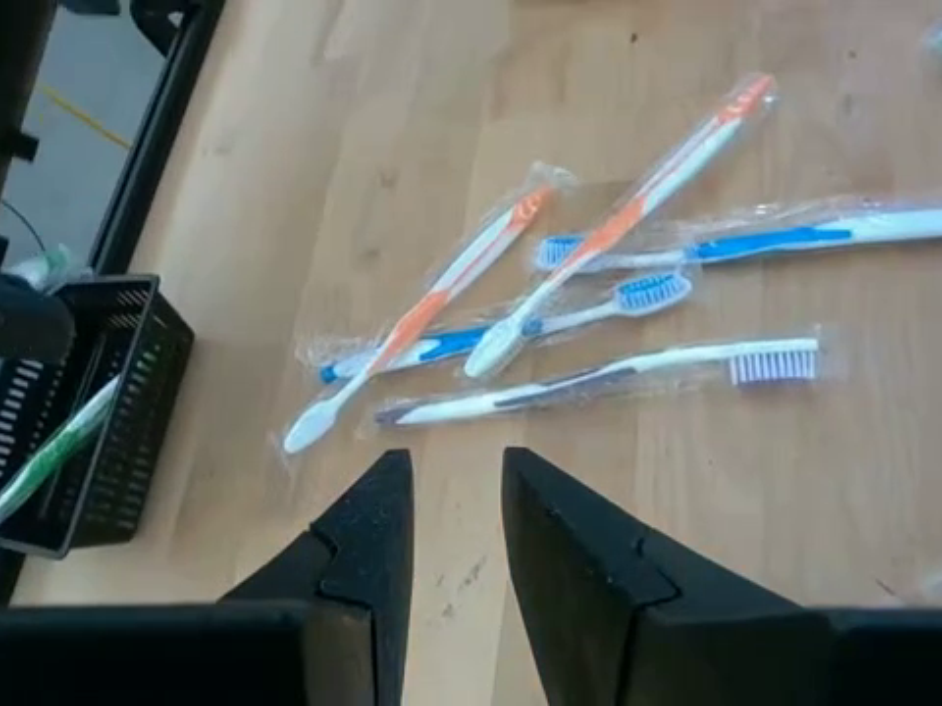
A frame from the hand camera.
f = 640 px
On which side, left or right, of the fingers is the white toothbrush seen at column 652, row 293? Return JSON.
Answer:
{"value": "right"}
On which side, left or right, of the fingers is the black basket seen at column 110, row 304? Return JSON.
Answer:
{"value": "left"}
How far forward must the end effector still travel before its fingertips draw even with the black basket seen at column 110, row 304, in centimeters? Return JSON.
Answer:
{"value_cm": 27.9}
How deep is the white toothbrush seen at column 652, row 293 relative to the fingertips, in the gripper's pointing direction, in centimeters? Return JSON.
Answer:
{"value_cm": 17.2}
